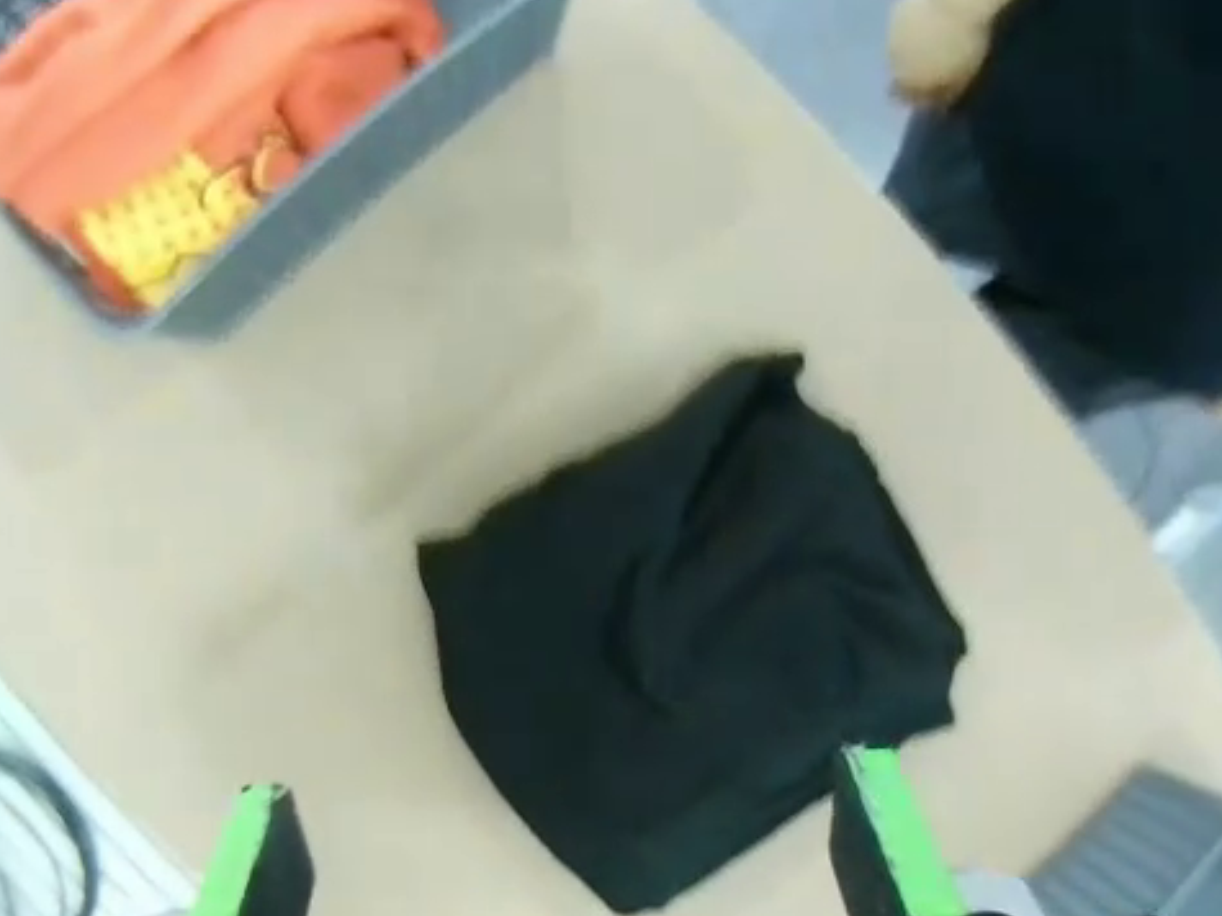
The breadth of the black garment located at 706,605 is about 25.3cm.
